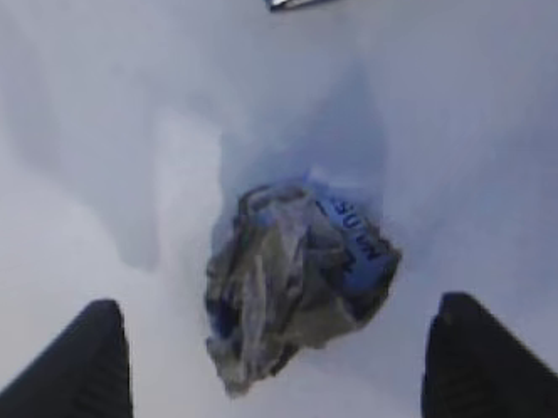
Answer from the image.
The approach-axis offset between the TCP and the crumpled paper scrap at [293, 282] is 0.6 cm.
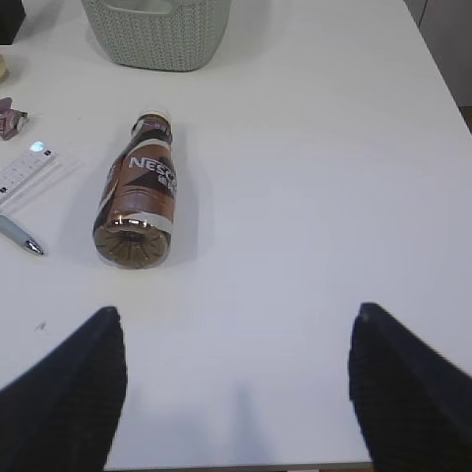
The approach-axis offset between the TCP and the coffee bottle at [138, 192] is 23.5 cm.
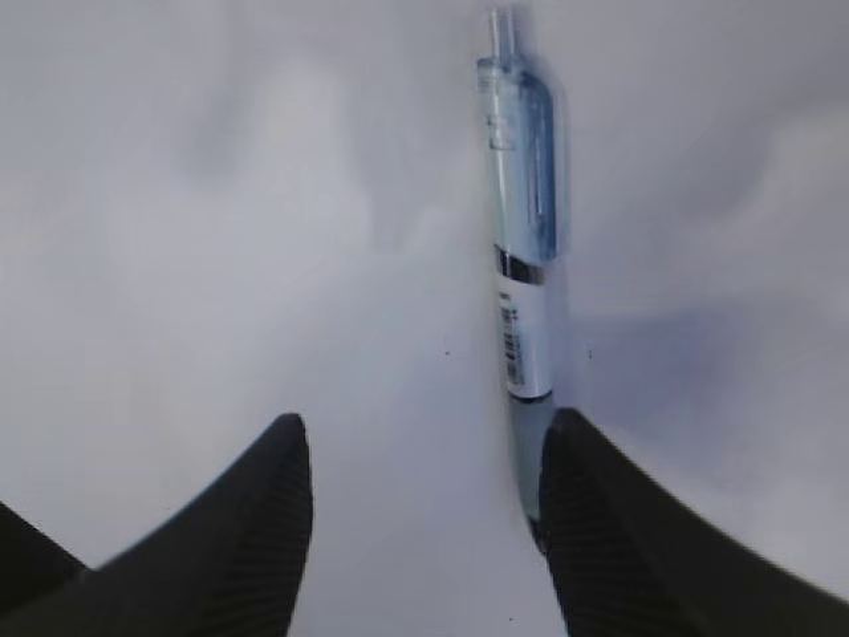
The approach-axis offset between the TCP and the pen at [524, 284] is 4.2 cm.
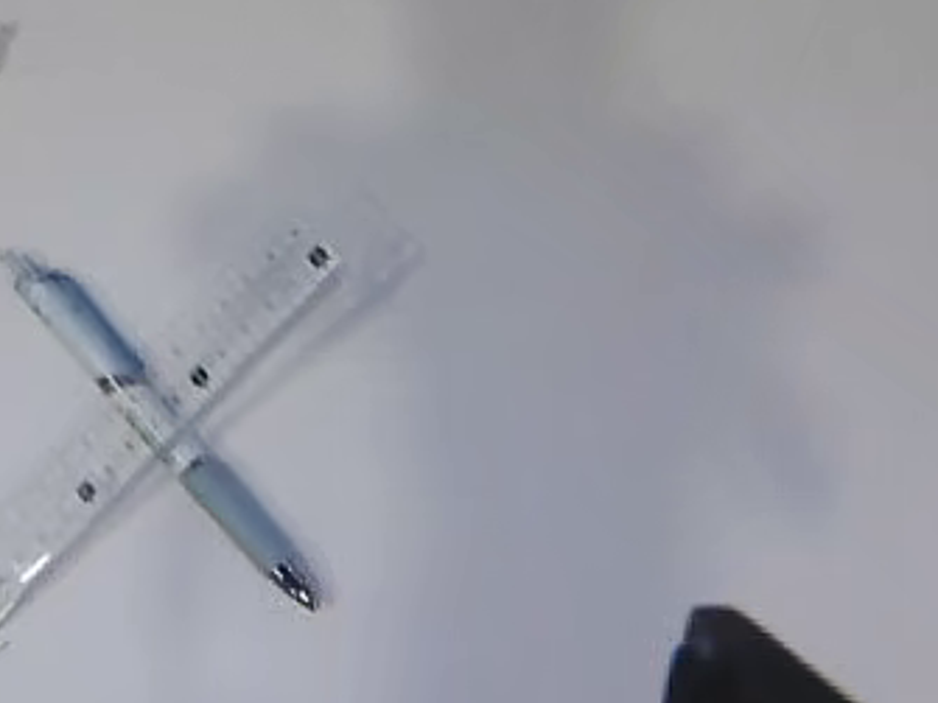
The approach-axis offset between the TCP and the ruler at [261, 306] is 26.4 cm.
